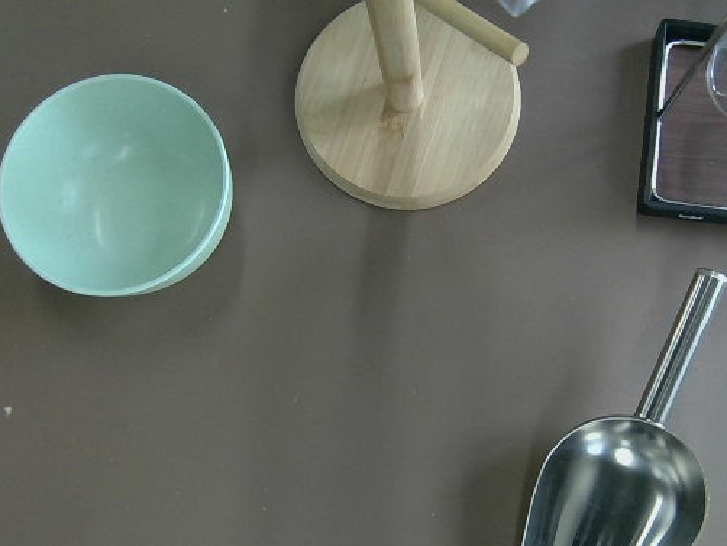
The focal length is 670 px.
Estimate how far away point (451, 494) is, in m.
0.422
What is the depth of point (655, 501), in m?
0.390
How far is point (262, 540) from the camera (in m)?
0.417
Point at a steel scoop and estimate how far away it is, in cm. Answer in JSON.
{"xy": [611, 543], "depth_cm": 39.2}
